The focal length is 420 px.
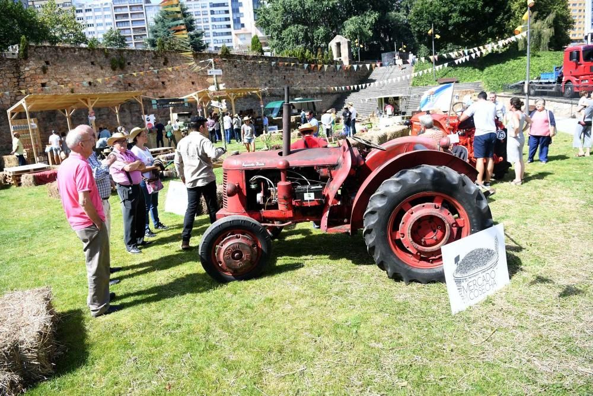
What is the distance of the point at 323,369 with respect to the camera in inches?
108

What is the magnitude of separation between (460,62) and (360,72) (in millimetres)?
9094

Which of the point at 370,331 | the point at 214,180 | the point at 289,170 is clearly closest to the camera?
the point at 370,331

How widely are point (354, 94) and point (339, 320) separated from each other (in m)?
34.9

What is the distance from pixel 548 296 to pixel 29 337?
3880 mm

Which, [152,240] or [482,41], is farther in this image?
[482,41]

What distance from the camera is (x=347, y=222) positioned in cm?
436

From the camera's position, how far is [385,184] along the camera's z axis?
3.72m

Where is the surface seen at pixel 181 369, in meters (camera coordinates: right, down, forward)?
(-0.79, 1.18, 2.87)

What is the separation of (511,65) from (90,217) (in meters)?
34.7

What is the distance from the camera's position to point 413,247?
12.2 feet

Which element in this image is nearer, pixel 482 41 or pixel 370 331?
pixel 370 331

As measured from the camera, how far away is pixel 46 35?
41.3 m

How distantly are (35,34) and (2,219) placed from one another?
3853 cm

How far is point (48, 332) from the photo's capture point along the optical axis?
3016 millimetres

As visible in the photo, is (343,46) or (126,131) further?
(343,46)

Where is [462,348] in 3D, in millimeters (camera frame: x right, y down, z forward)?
(1124, 1018, 2824)

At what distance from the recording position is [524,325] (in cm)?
303

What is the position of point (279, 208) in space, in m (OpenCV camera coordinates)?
(-0.18, 0.10, 4.34)

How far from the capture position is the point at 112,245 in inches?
237

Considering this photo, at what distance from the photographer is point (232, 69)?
1101 inches

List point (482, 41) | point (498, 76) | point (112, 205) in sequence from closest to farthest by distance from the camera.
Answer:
point (112, 205)
point (498, 76)
point (482, 41)

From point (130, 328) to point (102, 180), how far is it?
2203 millimetres
